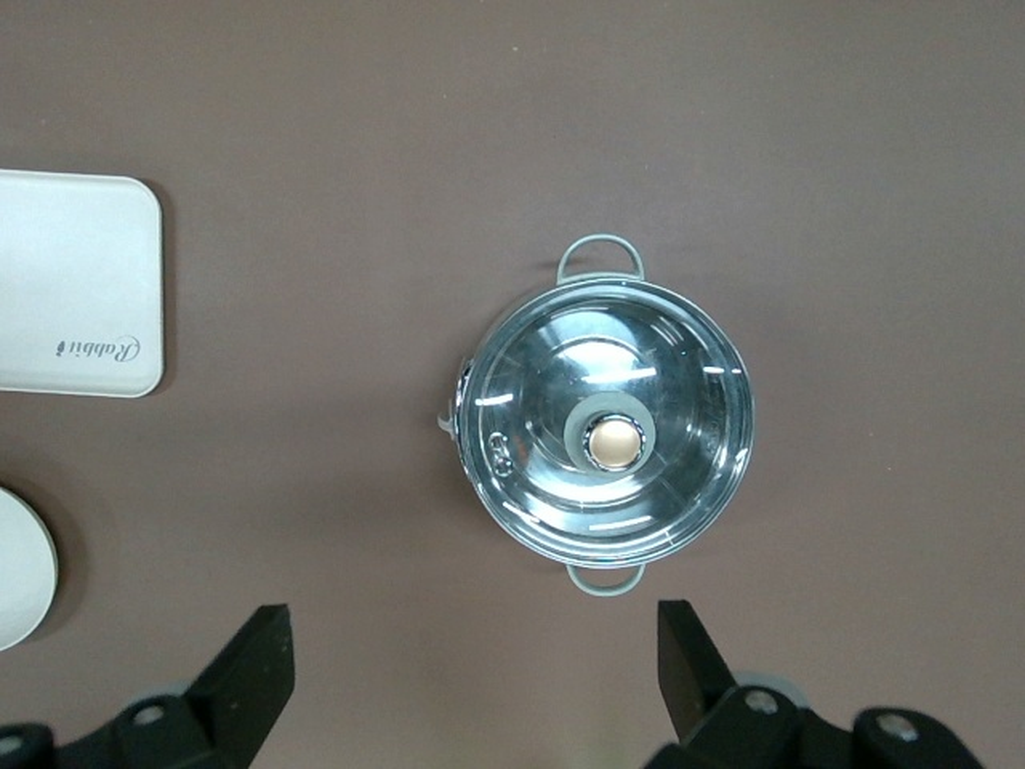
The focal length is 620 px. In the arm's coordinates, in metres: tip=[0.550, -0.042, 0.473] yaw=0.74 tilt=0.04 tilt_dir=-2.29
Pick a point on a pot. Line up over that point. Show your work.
Pot: pixel (599, 423)
Where the gripper would land: (518, 395)
Offset right in the image: about 0.063 m
Offset up in the image: about -0.004 m
Image right, in the arm's axes = (cos(yaw), sin(yaw)) = (cos(0.74), sin(0.74)) = (0.738, 0.674)
Image up, in the arm's axes = (-sin(yaw), cos(yaw)) = (-0.674, 0.738)
Move = offset right * image right + offset up * image up = 0.063 * (0.738, 0.674) + (-0.004) * (-0.674, 0.738) = (0.049, 0.040) m
New position = tip + move = (0.550, -0.042) + (0.049, 0.040) = (0.599, -0.002) m
Length of the move = sqrt(0.049^2 + 0.040^2) = 0.063 m
Lined up to begin with (within 0.02 m)? 0.063 >= 0.02, so no
